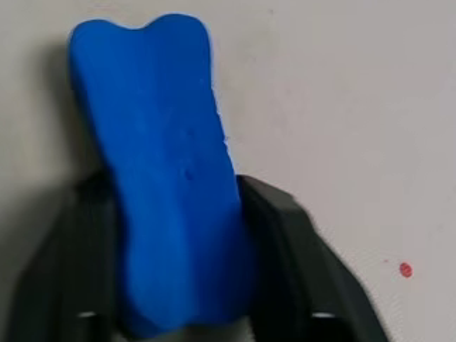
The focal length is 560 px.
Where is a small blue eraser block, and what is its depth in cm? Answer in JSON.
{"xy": [141, 80], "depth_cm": 12.6}
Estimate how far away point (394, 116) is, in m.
0.17
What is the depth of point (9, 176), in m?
0.15
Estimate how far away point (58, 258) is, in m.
0.10
